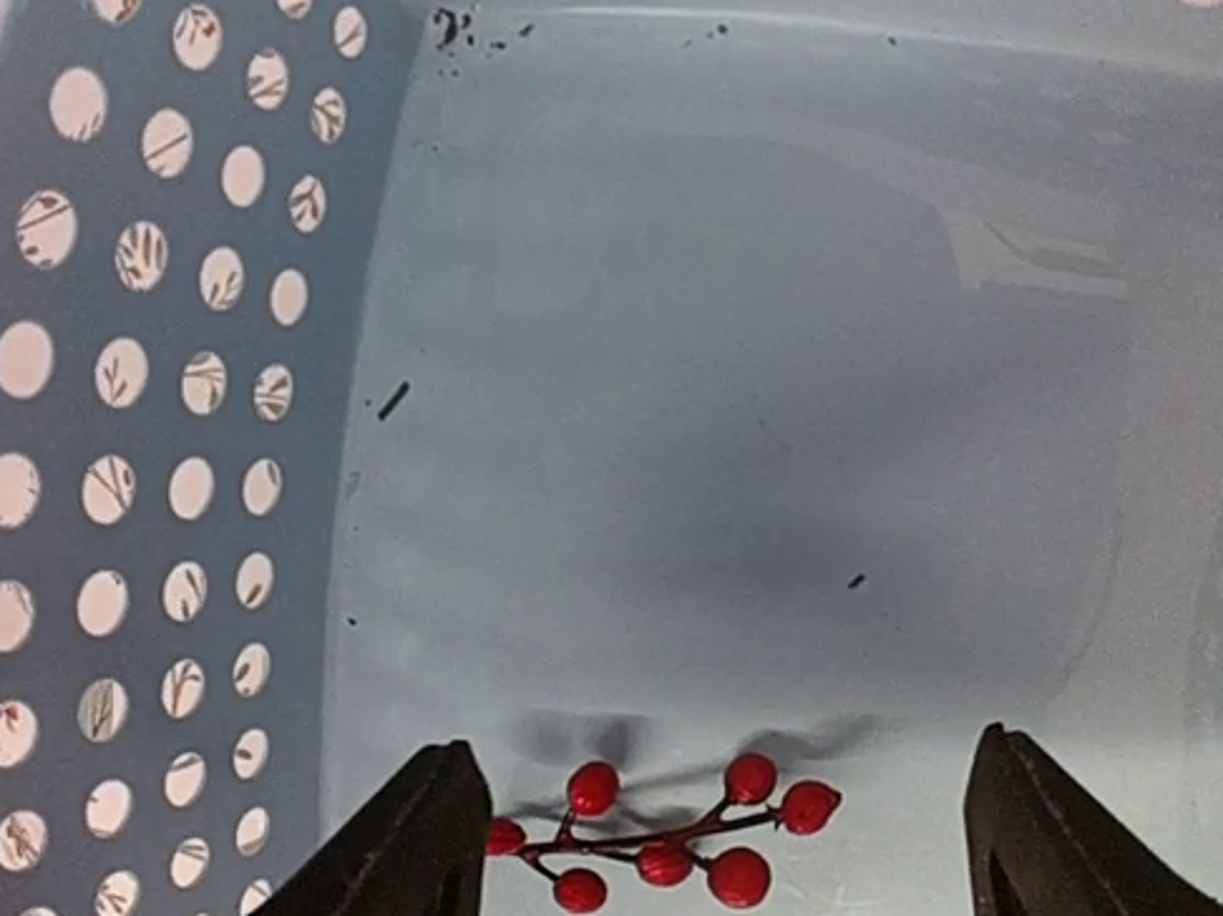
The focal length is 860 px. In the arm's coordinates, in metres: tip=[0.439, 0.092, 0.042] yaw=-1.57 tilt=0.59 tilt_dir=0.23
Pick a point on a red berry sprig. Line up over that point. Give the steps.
Red berry sprig: pixel (665, 856)
Where the gripper would land: (752, 709)
Gap right in the picture ~ -0.014 m
Gap up in the picture ~ -0.026 m
Picture right, in the arm's axes = (cos(yaw), sin(yaw)) = (cos(-1.57), sin(-1.57)) = (0.001, -1.000)
Picture up, in the arm's axes = (-sin(yaw), cos(yaw)) = (1.000, 0.001)
Move = gap right * picture right + gap up * picture up = -0.014 * (0.001, -1.000) + (-0.026) * (1.000, 0.001) = (-0.026, 0.014) m
Goal = tip + move = (0.439, 0.092) + (-0.026, 0.014) = (0.413, 0.106) m
Length of the move = sqrt((-0.026)**2 + 0.014**2) = 0.030 m
Lined up already (within 0.02 m)? 0.030 >= 0.02, so no
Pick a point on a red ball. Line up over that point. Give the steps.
Red ball: pixel (738, 879)
Where the gripper would land: (752, 709)
Gap right in the picture ~ -0.002 m
Gap up in the picture ~ -0.029 m
Picture right, in the arm's axes = (cos(yaw), sin(yaw)) = (cos(-1.57), sin(-1.57)) = (0.001, -1.000)
Picture up, in the arm's axes = (-sin(yaw), cos(yaw)) = (1.000, 0.001)
Move = gap right * picture right + gap up * picture up = -0.002 * (0.001, -1.000) + (-0.029) * (1.000, 0.001) = (-0.029, 0.002) m
Goal = tip + move = (0.439, 0.092) + (-0.029, 0.002) = (0.410, 0.094) m
Length of the move = sqrt((-0.029)**2 + 0.002**2) = 0.029 m
Lined up already (within 0.02 m)? 0.029 >= 0.02, so no
